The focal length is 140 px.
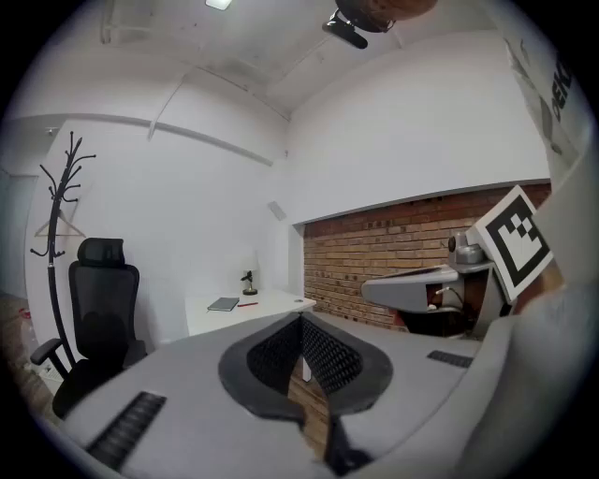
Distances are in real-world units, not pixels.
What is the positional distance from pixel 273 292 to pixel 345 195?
1089 mm

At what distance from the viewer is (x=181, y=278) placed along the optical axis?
0.919 metres

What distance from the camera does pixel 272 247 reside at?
1560 millimetres

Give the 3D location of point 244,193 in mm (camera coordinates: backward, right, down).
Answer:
(-1391, -591, -485)

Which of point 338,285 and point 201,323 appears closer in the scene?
point 201,323

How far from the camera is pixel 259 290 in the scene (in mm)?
1318

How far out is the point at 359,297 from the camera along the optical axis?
1.109 meters

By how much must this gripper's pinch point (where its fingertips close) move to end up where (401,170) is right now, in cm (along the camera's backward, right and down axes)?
(-69.5, 69.3, -53.1)

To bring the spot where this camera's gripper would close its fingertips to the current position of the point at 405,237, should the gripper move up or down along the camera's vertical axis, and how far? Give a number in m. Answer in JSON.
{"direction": "up", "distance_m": 0.069}

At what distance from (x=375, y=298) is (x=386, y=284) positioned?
2.0 centimetres

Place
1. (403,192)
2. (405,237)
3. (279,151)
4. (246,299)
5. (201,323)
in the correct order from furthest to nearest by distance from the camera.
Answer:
(279,151)
(246,299)
(405,237)
(403,192)
(201,323)

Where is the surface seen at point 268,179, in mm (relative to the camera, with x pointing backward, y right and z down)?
(-1613, -398, -729)

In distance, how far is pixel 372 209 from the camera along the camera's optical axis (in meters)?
1.108

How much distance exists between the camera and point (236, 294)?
113.9cm

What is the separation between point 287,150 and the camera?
1.770m

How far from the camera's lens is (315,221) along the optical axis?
4.656ft

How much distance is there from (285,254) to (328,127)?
146.9 cm

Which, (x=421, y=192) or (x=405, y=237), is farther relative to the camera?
(x=405, y=237)

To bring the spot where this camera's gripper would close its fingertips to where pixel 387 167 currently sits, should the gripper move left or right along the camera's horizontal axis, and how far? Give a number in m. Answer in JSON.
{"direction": "right", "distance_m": 0.626}

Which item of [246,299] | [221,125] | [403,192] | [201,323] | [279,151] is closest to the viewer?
[201,323]

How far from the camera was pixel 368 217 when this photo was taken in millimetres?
1129

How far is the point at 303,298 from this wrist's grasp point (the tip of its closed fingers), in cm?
107.0

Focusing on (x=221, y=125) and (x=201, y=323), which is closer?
(x=201, y=323)

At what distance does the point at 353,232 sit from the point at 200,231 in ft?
4.391

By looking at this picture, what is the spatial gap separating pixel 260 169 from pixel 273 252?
98.9 centimetres

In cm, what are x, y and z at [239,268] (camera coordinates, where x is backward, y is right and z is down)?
(-127.1, -59.0, 27.6)

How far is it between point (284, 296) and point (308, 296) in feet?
1.450
